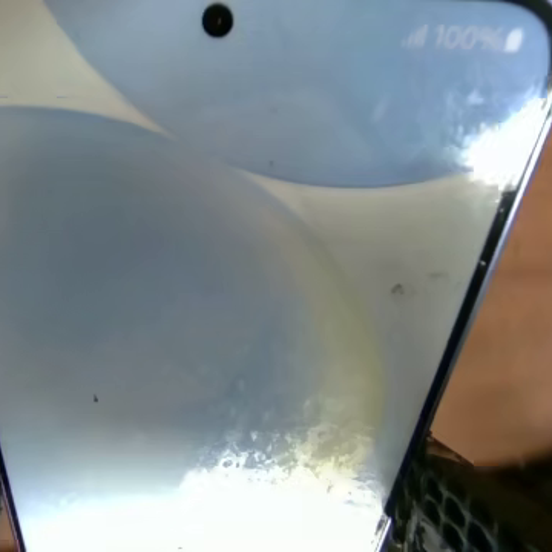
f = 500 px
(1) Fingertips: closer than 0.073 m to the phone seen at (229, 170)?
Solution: Yes.
